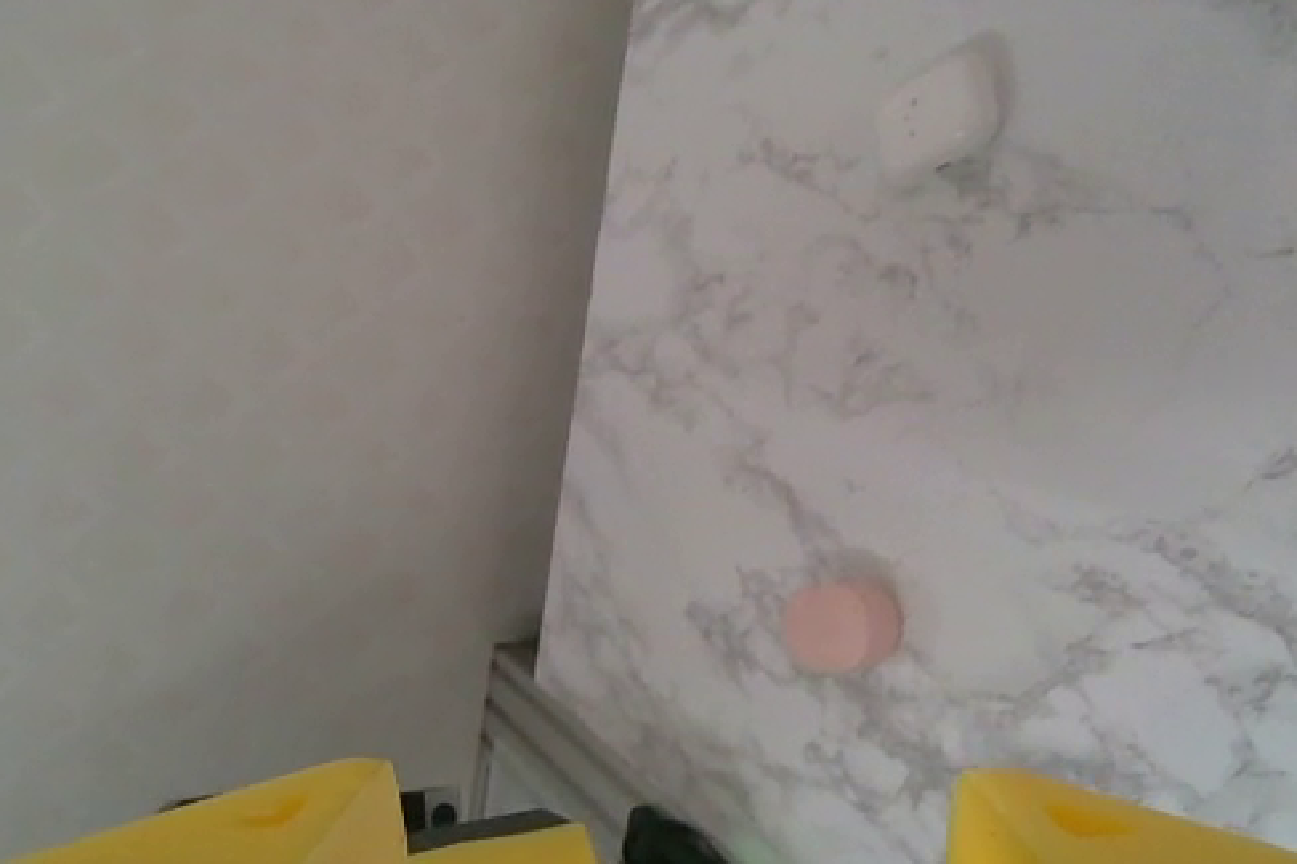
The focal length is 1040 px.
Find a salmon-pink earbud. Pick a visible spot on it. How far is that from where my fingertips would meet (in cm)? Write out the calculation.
Where the fingertips would meet: at (685, 796), depth: about 9.4 cm
Salmon-pink earbud: at (841, 620), depth: about 47.0 cm
Ahead = object depth - fingertip depth = 47.0 - 9.4 = 37.6 cm
Right of the fingertips: about 7.5 cm
Down from the fingertips: about 6.4 cm
Straight-line distance = sqrt(ahead^2 + right^2 + down^2) = sqrt(37.6^2 + 7.5^2 + 6.4^2) = 38.9 cm
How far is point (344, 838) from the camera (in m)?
0.08
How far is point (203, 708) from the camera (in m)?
0.68
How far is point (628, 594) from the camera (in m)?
0.66
